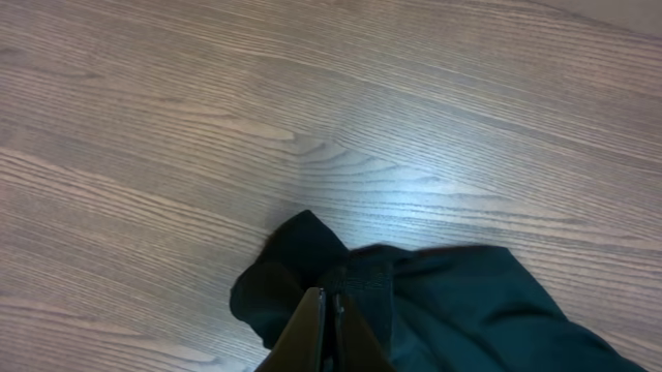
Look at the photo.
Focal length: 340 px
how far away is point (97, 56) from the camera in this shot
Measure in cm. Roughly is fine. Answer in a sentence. Measured from the camera, point (97, 56) is 42 centimetres away.
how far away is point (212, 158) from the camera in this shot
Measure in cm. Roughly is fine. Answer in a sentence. Measured from the camera, point (212, 158) is 41 centimetres away.
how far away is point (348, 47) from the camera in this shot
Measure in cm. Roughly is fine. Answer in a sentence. Measured from the camera, point (348, 47) is 42 centimetres away.
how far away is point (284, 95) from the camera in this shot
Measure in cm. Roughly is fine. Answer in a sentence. Measured from the camera, point (284, 95) is 42 centimetres away.
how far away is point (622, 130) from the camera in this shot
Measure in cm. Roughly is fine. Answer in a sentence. Measured from the camera, point (622, 130) is 42 centimetres away.
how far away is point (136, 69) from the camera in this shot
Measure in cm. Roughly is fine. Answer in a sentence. Measured from the camera, point (136, 69) is 42 centimetres away.
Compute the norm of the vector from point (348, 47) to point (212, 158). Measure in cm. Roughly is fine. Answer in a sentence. The distance separating point (348, 47) and point (212, 158) is roughly 22 centimetres.
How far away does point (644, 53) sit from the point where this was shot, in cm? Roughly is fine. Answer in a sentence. The camera sees point (644, 53) at a depth of 43 centimetres.
